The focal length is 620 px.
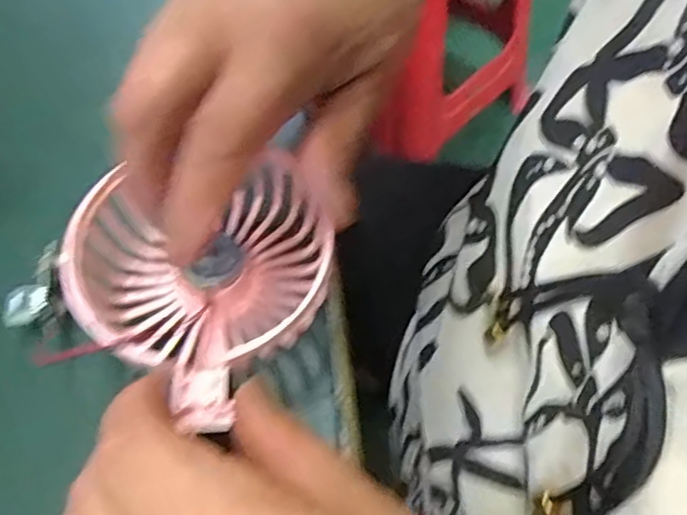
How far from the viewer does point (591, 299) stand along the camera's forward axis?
0.230m

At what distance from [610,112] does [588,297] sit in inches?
2.73

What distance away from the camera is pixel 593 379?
0.721 ft

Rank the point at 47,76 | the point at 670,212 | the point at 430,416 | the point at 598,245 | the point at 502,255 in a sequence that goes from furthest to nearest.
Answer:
the point at 47,76 → the point at 430,416 → the point at 502,255 → the point at 598,245 → the point at 670,212

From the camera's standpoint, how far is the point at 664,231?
0.676 ft

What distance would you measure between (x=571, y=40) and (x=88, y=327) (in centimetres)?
21.9

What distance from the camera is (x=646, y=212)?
211 mm

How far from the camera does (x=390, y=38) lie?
0.206 m

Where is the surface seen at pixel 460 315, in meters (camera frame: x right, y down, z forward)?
(0.058, 0.029, 0.310)

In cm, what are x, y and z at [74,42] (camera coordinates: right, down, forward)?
(-34.0, -27.3, 78.7)

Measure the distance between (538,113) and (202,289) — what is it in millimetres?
164

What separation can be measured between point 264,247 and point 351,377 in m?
0.063

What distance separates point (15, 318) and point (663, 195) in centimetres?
22.8

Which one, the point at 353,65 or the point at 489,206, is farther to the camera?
the point at 489,206

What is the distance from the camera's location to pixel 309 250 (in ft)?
0.803

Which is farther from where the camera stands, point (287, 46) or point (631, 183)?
point (631, 183)

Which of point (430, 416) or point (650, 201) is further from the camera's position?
point (430, 416)

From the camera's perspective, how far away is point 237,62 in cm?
18.4

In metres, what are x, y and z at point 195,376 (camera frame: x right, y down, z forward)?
(-0.048, 0.039, 0.201)

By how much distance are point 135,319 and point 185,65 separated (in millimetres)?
97

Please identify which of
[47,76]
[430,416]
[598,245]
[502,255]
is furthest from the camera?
[47,76]

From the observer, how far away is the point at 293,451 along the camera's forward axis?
17.1 cm

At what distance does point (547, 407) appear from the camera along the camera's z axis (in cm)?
24.1
